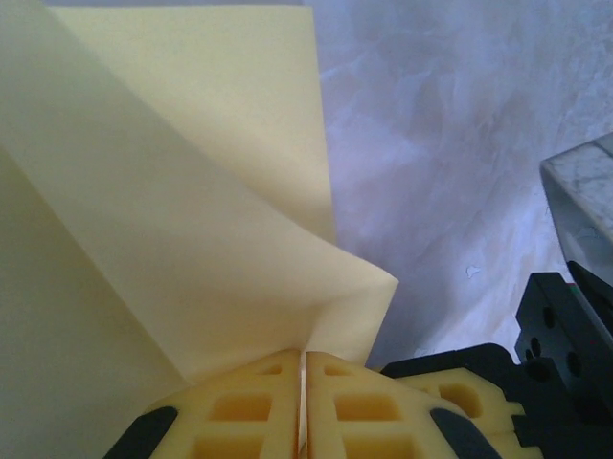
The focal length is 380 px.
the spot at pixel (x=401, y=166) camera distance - 0.129 metres
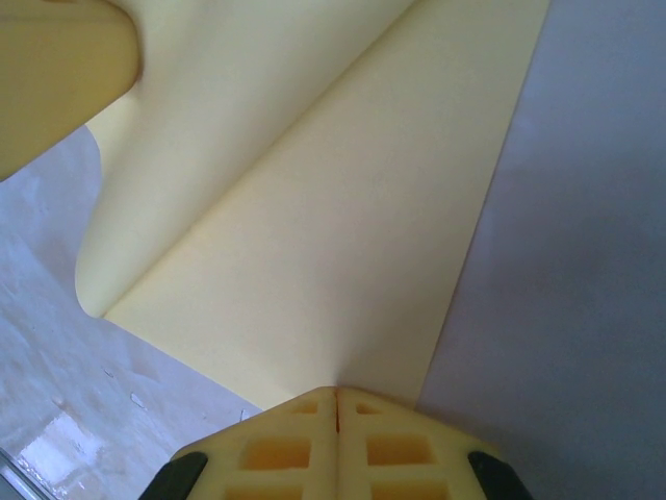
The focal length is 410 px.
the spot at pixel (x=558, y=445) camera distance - 0.070 metres
